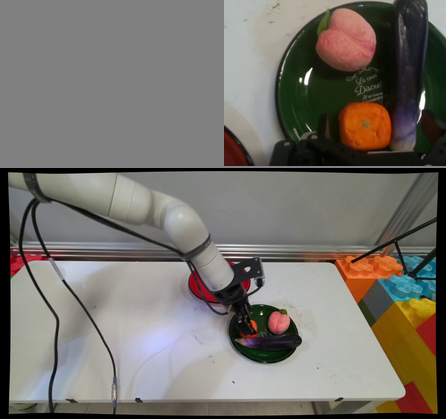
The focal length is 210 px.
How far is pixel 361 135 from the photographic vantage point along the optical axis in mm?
218

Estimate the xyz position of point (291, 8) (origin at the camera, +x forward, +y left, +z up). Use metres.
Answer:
(0.303, 0.063, 0.107)

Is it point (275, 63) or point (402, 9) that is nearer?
point (402, 9)

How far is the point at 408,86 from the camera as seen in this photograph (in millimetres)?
234

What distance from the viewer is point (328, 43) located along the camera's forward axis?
0.227 m

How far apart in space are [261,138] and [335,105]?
10.0cm

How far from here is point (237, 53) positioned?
0.288 metres

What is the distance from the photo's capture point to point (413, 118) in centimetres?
23.4

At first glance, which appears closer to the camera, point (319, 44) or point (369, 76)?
point (319, 44)

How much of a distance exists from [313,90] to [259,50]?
93 mm

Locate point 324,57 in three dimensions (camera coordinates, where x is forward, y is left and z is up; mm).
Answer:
(238, 12, 28)

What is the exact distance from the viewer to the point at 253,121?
26.7cm

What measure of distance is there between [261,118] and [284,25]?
0.433 ft

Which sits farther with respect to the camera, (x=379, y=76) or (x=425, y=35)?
(x=379, y=76)

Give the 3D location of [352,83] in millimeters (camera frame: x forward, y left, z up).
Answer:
(277, -23, -1)

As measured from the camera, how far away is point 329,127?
10.32 inches

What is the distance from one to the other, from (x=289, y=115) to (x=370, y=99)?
104mm

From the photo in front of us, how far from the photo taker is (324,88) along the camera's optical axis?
0.275 metres

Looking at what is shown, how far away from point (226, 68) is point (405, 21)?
23.4cm

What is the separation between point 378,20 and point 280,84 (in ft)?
0.482

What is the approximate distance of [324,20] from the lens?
23.6 centimetres
